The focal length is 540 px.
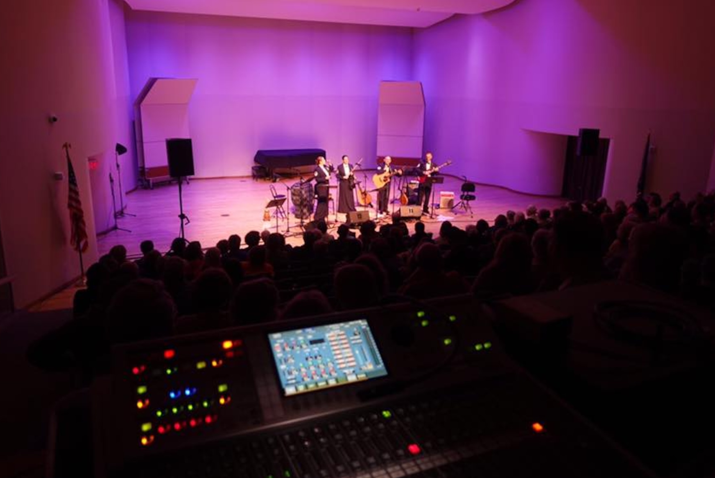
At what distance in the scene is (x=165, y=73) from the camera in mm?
15509

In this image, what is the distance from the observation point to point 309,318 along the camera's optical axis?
5.23 ft

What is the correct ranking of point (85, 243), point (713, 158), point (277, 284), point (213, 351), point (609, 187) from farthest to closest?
point (609, 187)
point (713, 158)
point (85, 243)
point (277, 284)
point (213, 351)

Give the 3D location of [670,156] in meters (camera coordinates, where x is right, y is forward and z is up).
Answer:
(5.84, 10.16, 1.53)

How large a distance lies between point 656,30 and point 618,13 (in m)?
0.96

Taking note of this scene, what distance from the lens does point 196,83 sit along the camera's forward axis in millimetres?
15649

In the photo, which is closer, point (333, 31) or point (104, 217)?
point (104, 217)

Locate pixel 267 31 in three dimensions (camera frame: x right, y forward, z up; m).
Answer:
(-2.73, 16.36, 6.27)

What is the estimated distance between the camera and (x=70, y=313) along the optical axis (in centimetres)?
589

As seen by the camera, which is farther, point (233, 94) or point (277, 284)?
point (233, 94)

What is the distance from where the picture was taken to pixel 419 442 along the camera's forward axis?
4.46 ft

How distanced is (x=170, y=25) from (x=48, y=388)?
44.9 feet

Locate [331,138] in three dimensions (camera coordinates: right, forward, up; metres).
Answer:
(-0.88, 17.97, 3.32)

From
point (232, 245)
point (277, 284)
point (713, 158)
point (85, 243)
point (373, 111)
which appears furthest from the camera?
point (373, 111)

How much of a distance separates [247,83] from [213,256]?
496 inches

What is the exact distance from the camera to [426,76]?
17.6 meters

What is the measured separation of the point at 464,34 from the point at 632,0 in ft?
19.1

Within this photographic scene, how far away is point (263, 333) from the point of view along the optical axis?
60.2 inches

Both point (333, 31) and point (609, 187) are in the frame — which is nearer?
point (609, 187)

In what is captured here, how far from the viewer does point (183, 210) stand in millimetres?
12329

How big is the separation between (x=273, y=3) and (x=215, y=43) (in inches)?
108

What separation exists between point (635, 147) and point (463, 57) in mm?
6482

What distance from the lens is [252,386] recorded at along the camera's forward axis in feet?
4.61
